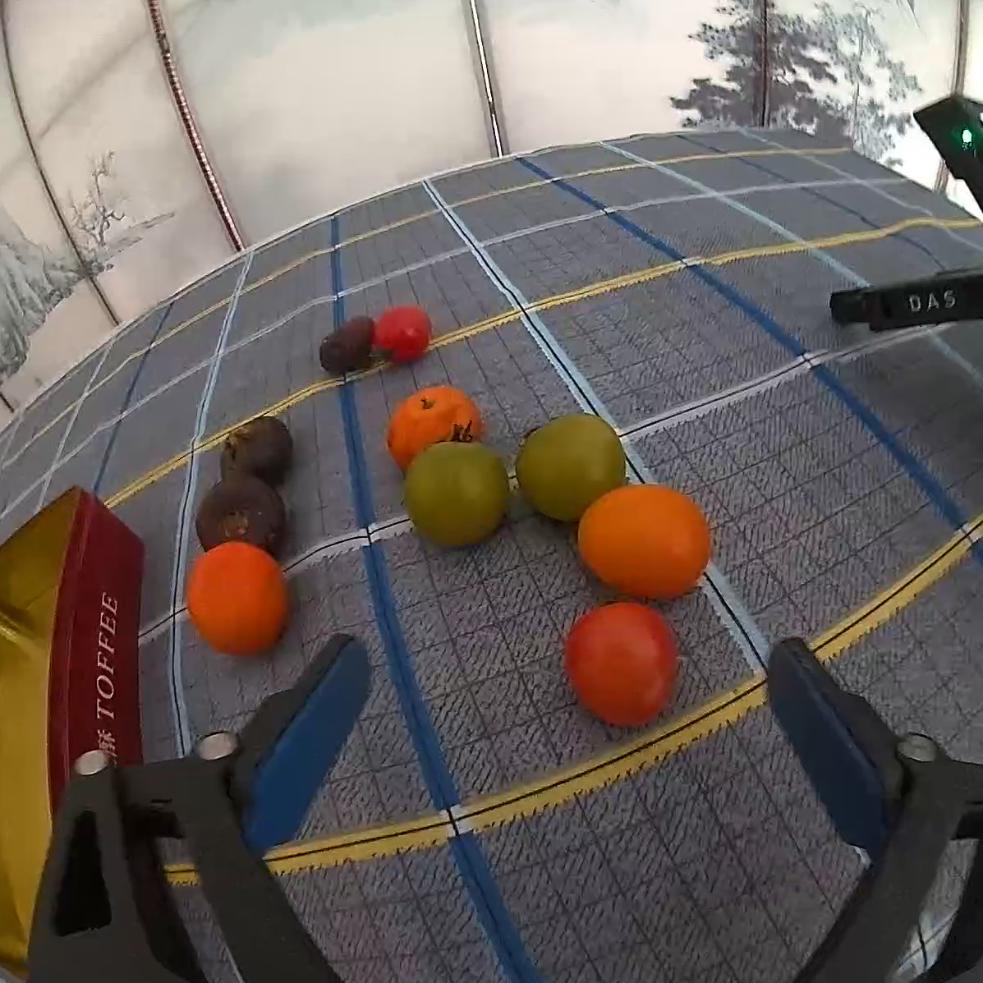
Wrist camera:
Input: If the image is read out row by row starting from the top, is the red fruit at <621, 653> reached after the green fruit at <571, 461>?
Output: Yes
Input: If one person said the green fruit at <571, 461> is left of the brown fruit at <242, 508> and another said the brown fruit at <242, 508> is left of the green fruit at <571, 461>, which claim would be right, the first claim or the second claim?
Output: The second claim
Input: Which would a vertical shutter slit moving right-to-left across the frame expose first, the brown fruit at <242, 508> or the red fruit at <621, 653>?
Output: The red fruit
